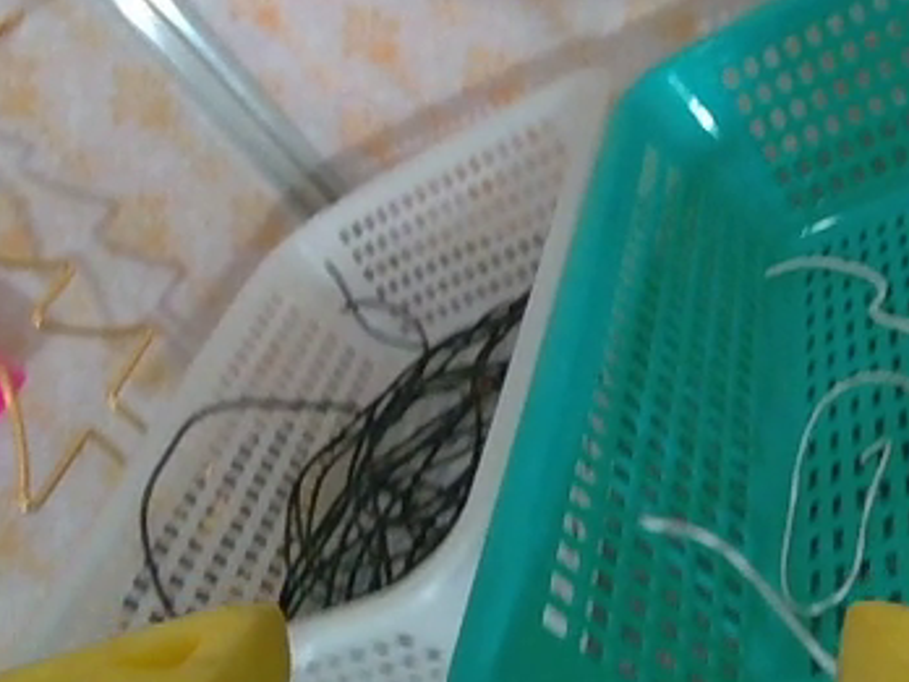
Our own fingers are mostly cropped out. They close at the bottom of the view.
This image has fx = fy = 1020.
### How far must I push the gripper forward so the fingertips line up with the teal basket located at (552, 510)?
Approx. 16.5 centimeters

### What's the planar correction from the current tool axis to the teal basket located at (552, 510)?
0.3 centimeters to the left; 11.8 centimeters down

